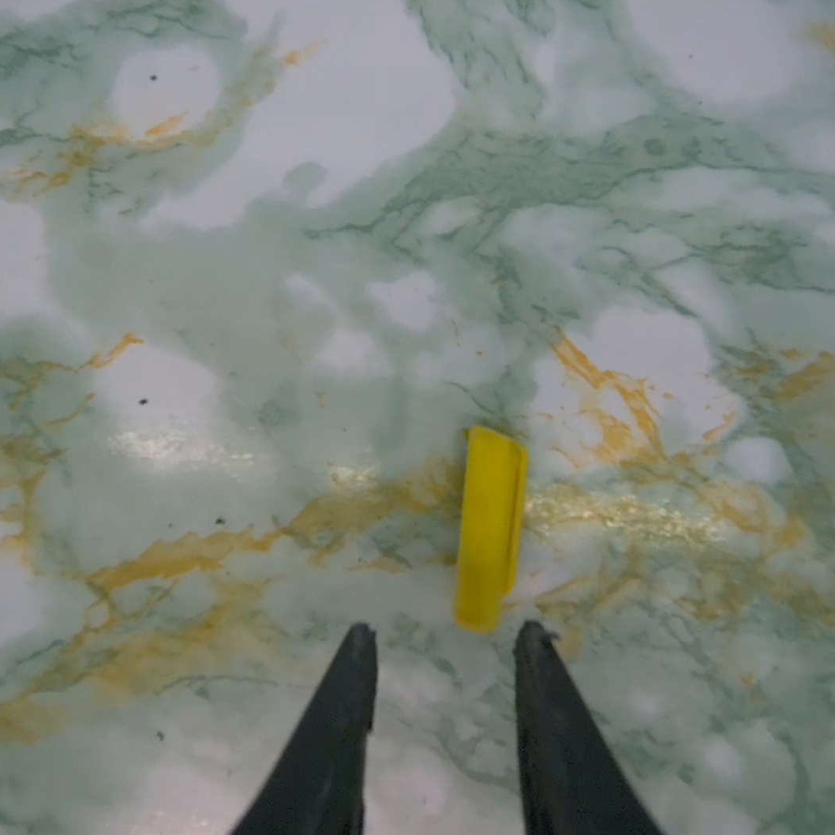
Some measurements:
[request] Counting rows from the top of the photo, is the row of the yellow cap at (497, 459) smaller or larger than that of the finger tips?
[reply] Smaller.
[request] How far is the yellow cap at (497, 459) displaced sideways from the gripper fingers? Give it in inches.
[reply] Right: 0.5 inches.
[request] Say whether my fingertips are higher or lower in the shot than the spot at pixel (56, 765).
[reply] Higher.
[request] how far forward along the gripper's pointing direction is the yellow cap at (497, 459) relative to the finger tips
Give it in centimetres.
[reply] 3.3 centimetres.
